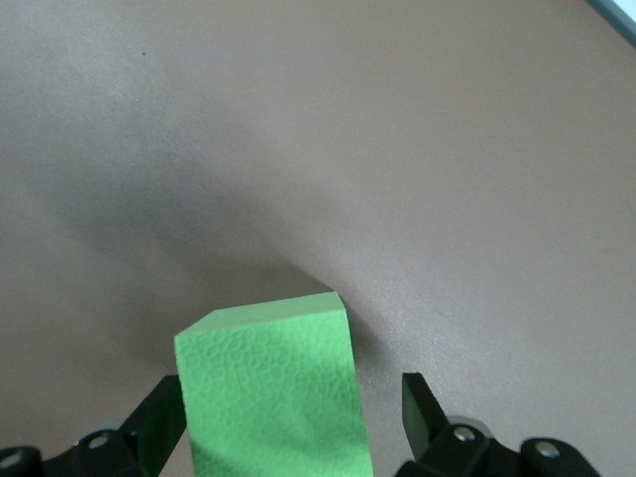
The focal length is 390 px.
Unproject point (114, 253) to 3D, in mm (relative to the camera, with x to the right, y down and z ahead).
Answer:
(-98, 7, 183)

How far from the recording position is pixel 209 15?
0.19 m

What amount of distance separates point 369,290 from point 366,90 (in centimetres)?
10.0

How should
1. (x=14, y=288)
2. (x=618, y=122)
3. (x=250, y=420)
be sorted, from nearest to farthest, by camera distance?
(x=250, y=420)
(x=14, y=288)
(x=618, y=122)

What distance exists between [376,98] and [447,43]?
0.159 ft

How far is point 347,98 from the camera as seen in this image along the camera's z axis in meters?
0.19

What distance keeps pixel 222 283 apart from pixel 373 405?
3.73 inches

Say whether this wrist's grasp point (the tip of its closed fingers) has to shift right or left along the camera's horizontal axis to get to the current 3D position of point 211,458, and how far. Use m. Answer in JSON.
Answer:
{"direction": "left", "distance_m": 0.025}

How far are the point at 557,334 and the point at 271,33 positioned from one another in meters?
0.21

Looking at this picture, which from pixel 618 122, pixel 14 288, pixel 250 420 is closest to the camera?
pixel 250 420

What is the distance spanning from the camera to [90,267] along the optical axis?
182 mm

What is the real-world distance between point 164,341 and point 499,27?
232mm

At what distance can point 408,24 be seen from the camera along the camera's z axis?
0.20m

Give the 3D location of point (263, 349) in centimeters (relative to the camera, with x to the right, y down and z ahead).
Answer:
(-1.9, 3.6, 12.7)

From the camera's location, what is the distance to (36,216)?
18.1cm

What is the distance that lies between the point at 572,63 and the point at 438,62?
0.07 m

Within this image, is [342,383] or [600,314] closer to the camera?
[342,383]

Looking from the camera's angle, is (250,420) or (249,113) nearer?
(250,420)

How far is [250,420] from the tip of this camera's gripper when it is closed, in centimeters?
4.0

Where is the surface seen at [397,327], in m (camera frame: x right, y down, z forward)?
(0.038, 0.043, 0.189)

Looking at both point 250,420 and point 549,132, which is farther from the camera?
point 549,132

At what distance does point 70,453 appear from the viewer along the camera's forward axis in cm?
10.1

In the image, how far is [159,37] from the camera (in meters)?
0.19

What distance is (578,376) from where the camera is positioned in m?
0.20

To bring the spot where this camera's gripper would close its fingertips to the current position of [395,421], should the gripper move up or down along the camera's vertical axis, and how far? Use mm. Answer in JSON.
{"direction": "down", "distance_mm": 30}

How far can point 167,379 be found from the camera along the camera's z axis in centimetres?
14.3

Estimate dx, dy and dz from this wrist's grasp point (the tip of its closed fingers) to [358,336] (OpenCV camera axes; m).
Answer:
(0.029, -0.013, 0.024)
